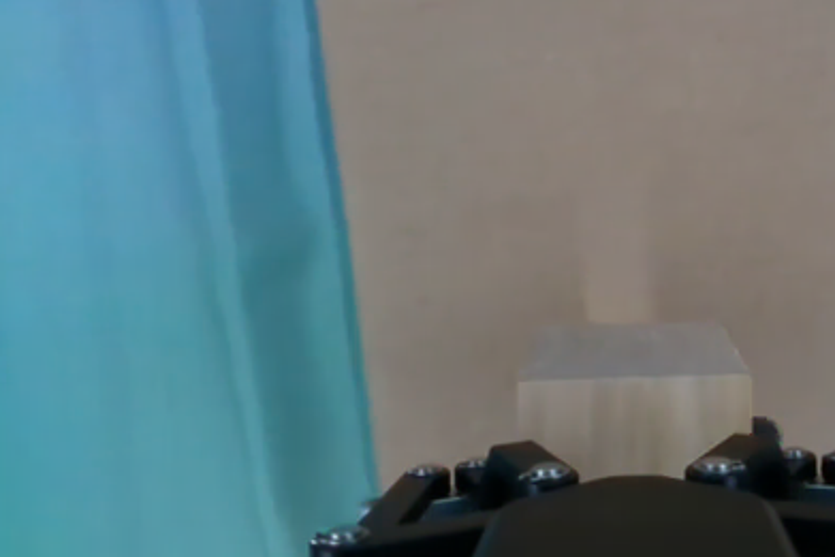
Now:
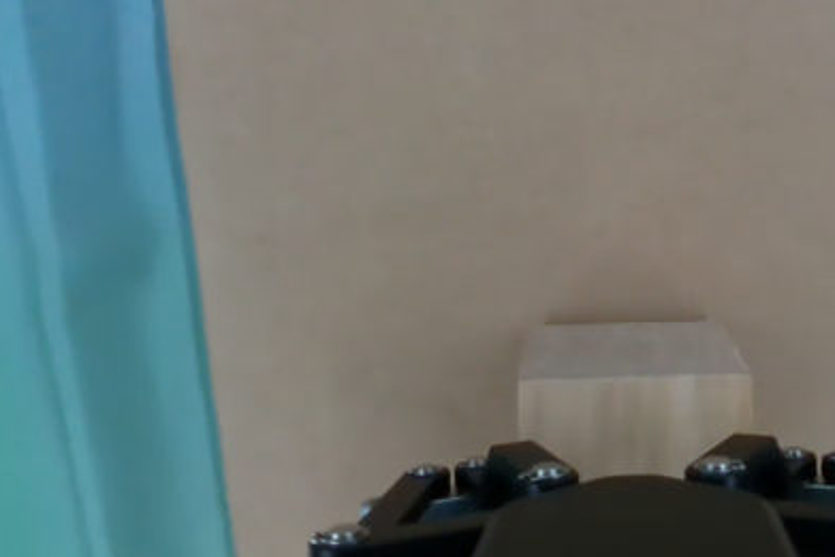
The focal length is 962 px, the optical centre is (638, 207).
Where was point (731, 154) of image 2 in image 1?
[811, 147]
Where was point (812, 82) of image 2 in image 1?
out of view
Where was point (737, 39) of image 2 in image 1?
[815, 45]
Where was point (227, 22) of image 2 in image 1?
[373, 43]
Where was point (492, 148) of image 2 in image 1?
[602, 146]
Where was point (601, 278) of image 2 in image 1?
[698, 258]
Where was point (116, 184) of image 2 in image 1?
[281, 185]
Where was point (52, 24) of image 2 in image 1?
[223, 48]
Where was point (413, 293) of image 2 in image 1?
[536, 274]
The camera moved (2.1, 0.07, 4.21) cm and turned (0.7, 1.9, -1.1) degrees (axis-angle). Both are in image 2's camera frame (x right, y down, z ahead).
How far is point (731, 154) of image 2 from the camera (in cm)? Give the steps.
Same point in image 1: (811, 147)
Lens distortion: small
Corrected for the turn = (811, 147) rotated by (-0.7, -1.9, 1.1) degrees = (779, 162)
Disparity in x = 779 - 731 = 48 px
Pixels from centre = 779 - 638 = 141 px
Depth = (focal length * move right - pixels from centre * move ahead) / disparity = (962 * 2.1 - 141 * 4.21) / 48 = (2020.2 - 593.61) / 48 = 1426.59 / 48 = 29.7 cm
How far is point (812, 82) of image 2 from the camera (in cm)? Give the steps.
Same point in image 1: out of view, so can't triangulate
Depth ≈ 30.0 cm
